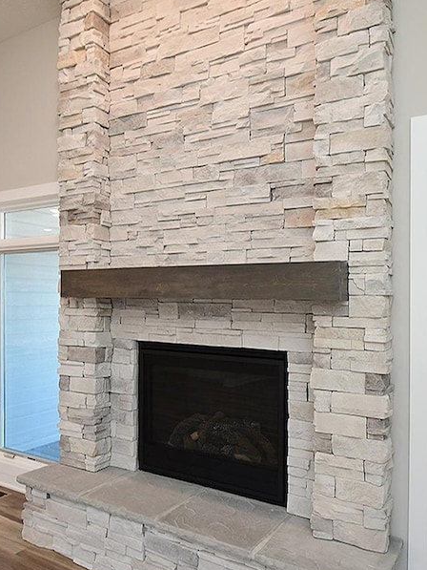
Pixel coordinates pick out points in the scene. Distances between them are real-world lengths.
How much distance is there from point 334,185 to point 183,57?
1.34m

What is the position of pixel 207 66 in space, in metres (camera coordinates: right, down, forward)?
(-0.04, -1.26, 2.86)

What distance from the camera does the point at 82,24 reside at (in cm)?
314

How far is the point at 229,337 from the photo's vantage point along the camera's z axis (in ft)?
9.12

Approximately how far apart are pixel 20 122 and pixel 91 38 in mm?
973

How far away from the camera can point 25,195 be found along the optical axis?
12.0 ft

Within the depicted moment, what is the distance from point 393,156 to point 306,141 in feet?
1.46

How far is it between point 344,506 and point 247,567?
52 cm

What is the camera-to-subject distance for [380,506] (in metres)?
2.13

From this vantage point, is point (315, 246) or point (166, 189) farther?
point (166, 189)

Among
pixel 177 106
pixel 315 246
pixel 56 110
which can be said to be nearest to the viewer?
pixel 315 246

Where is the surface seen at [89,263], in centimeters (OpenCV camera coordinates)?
(-79, -13, 308)

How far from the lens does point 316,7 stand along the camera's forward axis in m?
2.35

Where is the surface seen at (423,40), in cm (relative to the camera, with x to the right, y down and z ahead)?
(95, -111, 230)

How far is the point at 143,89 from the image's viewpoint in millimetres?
3081

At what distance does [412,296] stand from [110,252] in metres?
1.85

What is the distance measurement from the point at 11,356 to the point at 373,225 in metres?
3.05

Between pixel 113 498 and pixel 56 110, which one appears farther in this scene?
pixel 56 110

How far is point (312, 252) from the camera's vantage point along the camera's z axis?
8.23 ft

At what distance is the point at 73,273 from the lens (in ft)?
9.99

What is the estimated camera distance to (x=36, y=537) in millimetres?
2838

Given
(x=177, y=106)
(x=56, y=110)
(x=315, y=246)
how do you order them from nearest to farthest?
(x=315, y=246) < (x=177, y=106) < (x=56, y=110)

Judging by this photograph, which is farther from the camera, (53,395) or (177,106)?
(53,395)
